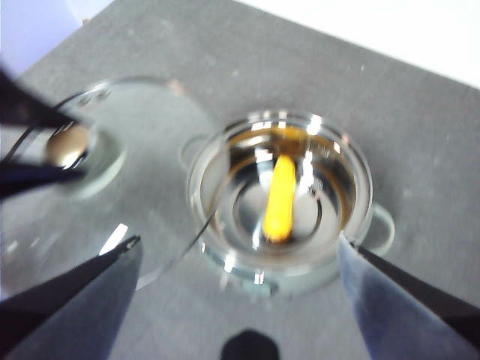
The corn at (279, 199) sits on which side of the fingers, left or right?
right
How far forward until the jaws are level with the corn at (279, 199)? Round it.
12 inches
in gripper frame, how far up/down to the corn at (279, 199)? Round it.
down: 5 inches
